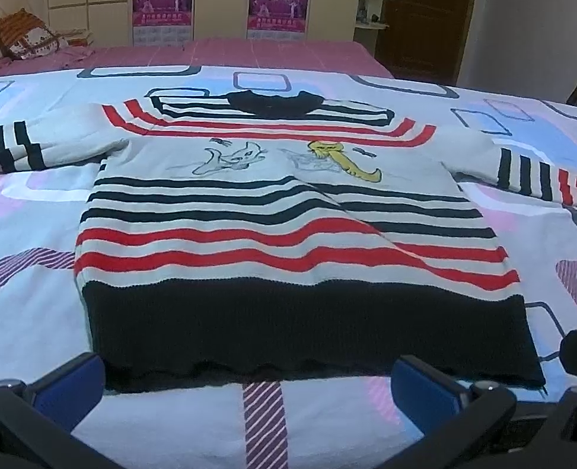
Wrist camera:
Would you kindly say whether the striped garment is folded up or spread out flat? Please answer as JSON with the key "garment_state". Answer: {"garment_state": "spread out flat"}
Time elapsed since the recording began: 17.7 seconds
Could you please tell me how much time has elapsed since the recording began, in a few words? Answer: 17.7 seconds
Ranking the small striped sweater seen at [290, 230] and the point at [248, 384] by distance from the camera, which comes out farther? Tell me briefly. Answer: That would be the small striped sweater seen at [290, 230].
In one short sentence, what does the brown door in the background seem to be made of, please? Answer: The brown door seems to be made of wood.
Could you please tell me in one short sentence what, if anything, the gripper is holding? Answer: The gripper isn't holding anything.
